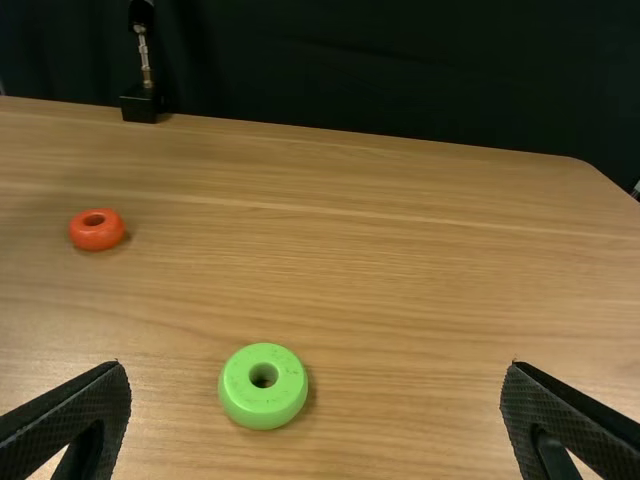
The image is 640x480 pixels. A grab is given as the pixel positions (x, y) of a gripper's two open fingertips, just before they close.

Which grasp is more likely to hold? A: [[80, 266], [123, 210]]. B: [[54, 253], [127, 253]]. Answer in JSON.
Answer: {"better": "A", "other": "slips"}

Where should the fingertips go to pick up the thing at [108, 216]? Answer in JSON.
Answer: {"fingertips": [[56, 245], [138, 227]]}

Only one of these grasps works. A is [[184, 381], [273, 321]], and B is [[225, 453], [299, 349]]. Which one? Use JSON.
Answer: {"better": "B", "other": "misses"}

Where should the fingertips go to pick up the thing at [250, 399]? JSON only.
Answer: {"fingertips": [[201, 391], [323, 393]]}

